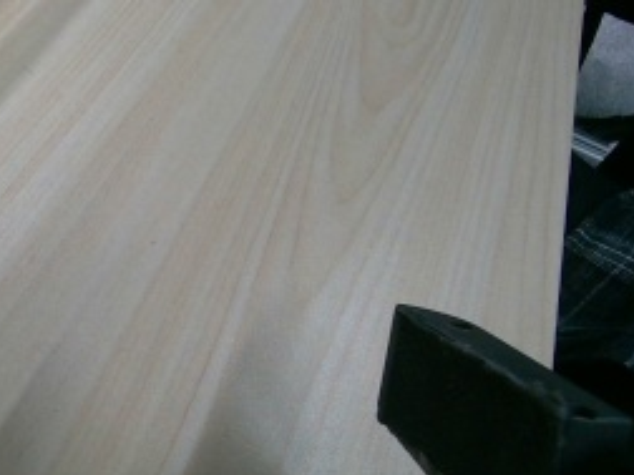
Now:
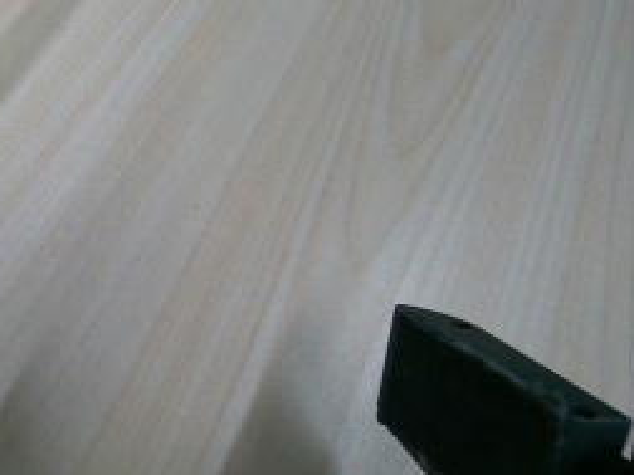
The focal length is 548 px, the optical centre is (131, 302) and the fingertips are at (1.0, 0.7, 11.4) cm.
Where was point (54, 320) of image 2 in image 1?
[15, 349]
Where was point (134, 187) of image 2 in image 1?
[95, 223]
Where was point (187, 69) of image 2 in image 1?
[147, 115]
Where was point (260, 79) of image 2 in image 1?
[214, 127]
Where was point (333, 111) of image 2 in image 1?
[280, 160]
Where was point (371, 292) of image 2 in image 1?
[313, 327]
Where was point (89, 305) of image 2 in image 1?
[50, 333]
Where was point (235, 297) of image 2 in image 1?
[188, 329]
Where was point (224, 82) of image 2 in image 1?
[181, 129]
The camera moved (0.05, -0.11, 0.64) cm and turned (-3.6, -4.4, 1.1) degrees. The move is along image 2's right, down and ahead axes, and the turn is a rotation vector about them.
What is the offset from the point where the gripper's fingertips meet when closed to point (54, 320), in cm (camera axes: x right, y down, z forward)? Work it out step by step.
In image 1: (15, 349)
Lens distortion: small
With the camera's turn undone = (15, 349) rotated by (3.6, 4.4, -1.1) degrees = (59, 316)
Shift in x = 59 − 54 = 5 px, too small to triangulate
Estimated depth ≈ 12.4 cm
Right of the camera = (x − centre x) × depth / focal length = (54 − 131) × 12.4 / 548 = -1.7 cm
Down from the camera = (y − centre y) × depth / focal length = (320 − 302) × 12.4 / 548 = 0.4 cm
From the fingertips = (right, down, depth) − fingertips = (-1.7, 0.4, 12.4) − (1.0, 0.7, 11.4) = (-2.7, -0.3, 1.0) cm
Between the fingers? maybe
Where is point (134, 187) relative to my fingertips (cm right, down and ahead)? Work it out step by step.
In image 1: (95, 223)
Lens distortion: small
With the camera's turn undone = (95, 223) rotated by (3.6, 4.4, -1.1) degrees = (135, 188)
Shift in x = 135 − 134 = 1 px, too small to triangulate
Estimated depth ≈ 13.9 cm
Right of the camera = (x − centre x) × depth / focal length = (134 − 131) × 13.9 / 548 = 0.1 cm
Down from the camera = (y − centre y) × depth / focal length = (187 − 302) × 13.9 / 548 = -2.9 cm
From the fingertips = (right, down, depth) − fingertips = (0.1, -2.9, 13.9) − (1.0, 0.7, 11.4) = (-0.9, -3.6, 2.5) cm
Between the fingers? no
